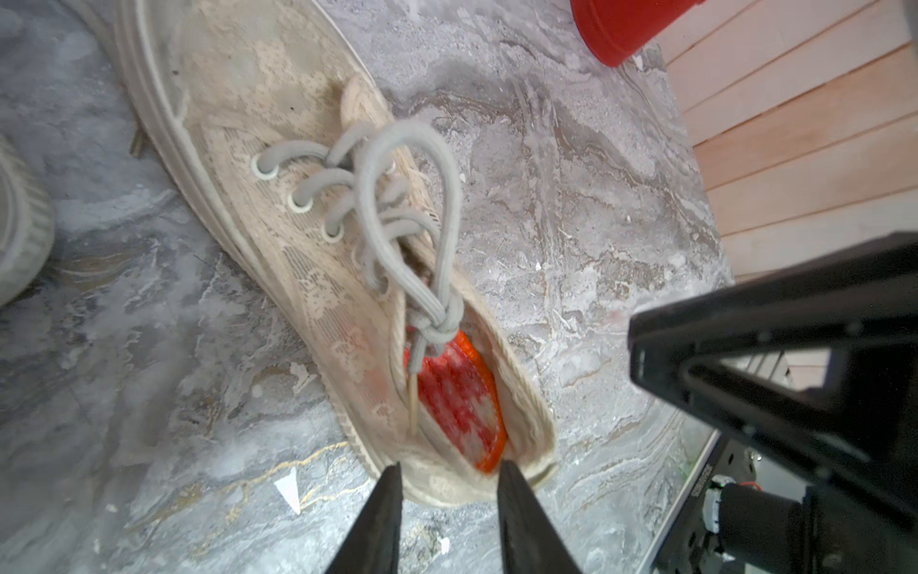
Discarding the one that sits lower in the picture, which of the beige sneaker at (253, 90) or the orange-red insole at (460, 369) is kept?
the beige sneaker
If the photo were rotated 180 degrees, would the orange-red insole at (460, 369) be to the left or right of the beige sneaker at (253, 90)?
left
Along the image's horizontal, which way should someone push the beige sneaker at (253, 90) to move it toward the orange-red insole at (460, 369), left or right?
right
If the image is read out row by row starting from the top, is the beige sneaker at (253, 90) reached before the orange-red insole at (460, 369)?
yes
